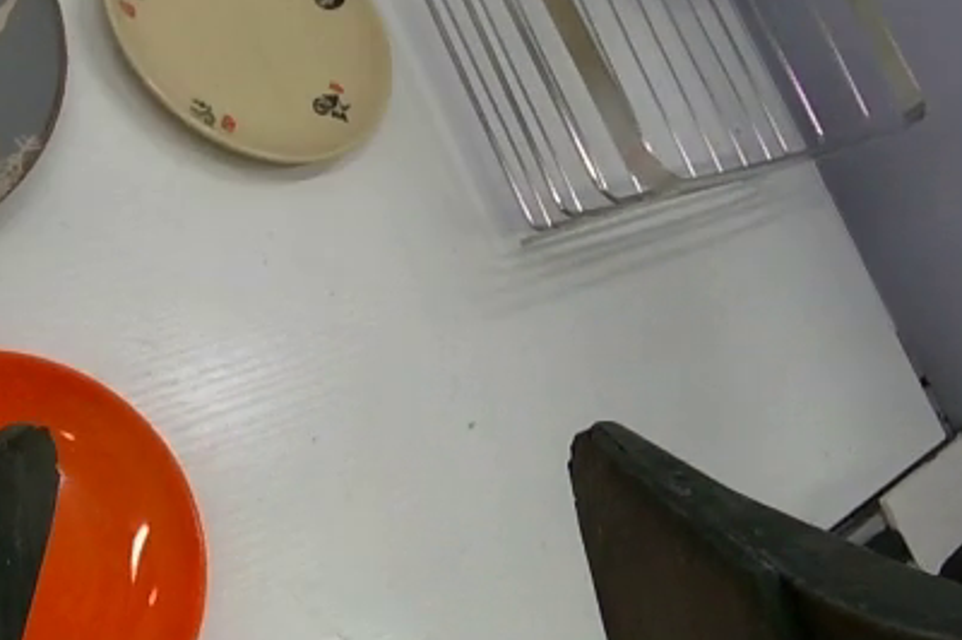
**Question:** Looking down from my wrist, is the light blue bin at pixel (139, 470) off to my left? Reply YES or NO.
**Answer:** Not found

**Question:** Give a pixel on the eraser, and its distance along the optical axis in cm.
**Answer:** Not in frame

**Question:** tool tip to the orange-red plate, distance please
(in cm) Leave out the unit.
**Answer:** 21.4

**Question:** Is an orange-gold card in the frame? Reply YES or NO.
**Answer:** NO

